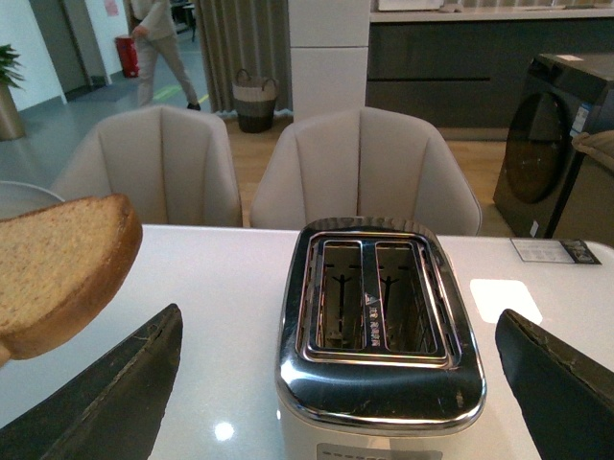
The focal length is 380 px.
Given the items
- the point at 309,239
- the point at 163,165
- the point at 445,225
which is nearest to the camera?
the point at 309,239

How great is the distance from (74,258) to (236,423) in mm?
316

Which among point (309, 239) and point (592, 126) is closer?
point (309, 239)

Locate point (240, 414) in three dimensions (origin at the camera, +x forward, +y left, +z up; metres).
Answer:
(0.446, 0.078, -0.212)

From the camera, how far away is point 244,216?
3.131 feet

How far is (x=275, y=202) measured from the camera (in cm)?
83.4

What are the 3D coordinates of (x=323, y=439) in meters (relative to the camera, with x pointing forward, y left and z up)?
(0.253, -0.011, -0.137)

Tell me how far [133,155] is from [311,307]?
2.675ft

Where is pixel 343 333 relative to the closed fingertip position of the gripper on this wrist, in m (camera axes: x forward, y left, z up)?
(0.357, -0.036, -0.097)

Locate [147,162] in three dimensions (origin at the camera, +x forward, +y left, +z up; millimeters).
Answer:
(967, 406, 183)

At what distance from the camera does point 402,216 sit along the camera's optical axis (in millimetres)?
903

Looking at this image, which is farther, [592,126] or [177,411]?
[592,126]

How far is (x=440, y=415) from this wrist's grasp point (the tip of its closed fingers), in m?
0.19

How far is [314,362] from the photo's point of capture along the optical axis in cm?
27.5

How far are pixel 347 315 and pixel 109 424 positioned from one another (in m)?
0.39

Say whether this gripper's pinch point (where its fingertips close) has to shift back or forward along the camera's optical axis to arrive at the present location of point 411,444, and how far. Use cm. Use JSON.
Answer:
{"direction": "forward", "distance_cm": 14.6}

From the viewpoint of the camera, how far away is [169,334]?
9.1 cm

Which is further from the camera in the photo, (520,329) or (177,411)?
(177,411)

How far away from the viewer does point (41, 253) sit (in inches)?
8.12

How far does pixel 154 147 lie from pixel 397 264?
77.3 cm

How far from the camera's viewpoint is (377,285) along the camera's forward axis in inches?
13.62

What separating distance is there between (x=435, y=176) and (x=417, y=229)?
48.1 centimetres

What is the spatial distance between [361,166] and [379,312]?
61.4 cm

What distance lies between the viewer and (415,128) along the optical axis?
871mm

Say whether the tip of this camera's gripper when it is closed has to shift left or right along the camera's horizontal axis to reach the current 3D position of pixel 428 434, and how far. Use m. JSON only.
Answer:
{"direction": "right", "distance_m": 0.069}

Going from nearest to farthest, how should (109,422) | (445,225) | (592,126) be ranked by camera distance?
(109,422), (445,225), (592,126)

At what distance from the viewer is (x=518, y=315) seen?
0.10 m
